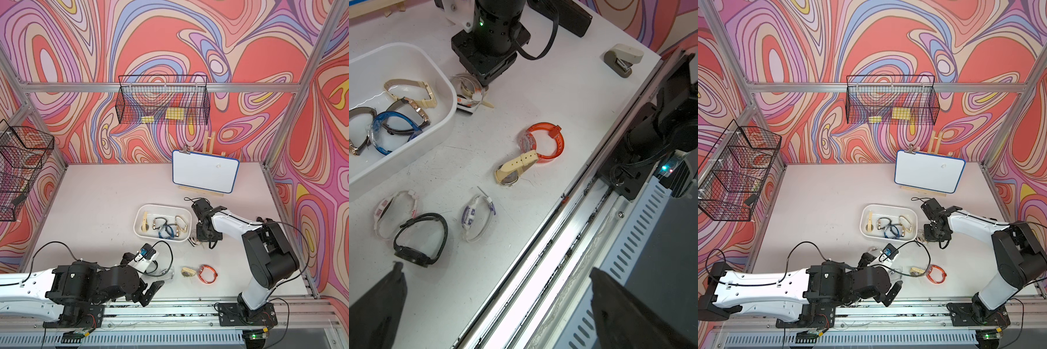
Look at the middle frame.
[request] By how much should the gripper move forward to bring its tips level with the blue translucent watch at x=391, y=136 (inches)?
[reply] 9.8
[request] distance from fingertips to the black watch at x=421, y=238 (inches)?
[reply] 8.4
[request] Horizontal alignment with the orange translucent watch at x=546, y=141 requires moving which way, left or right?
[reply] right
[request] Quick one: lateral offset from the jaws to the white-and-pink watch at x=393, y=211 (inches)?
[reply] 5.8 left
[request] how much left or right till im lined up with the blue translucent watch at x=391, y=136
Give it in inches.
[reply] 6.7 left
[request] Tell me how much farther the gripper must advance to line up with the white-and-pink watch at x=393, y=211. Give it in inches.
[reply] 6.6
